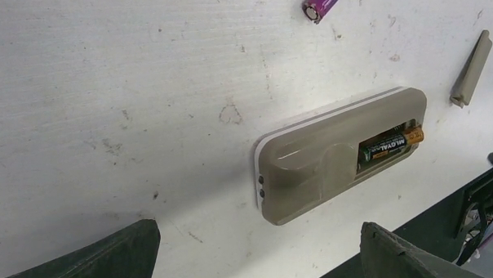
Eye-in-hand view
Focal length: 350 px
If this shot were printed on clear film and looked at from the back, would the brownish-gold battery at (410, 137) appear on the left or right of the purple-blue battery at (314, 11)? Format: JSON Answer: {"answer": "left"}
In a Cartesian frame with y pointing up over the image, would subtracting the y of the brownish-gold battery at (410, 137) from the y of the purple-blue battery at (314, 11) give a positive or negative number? Format: JSON Answer: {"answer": "positive"}
To correct an aim that landed on the brownish-gold battery at (410, 137) when the purple-blue battery at (314, 11) was the target, which way in the image should it move, left or right? Format: JSON Answer: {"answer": "left"}
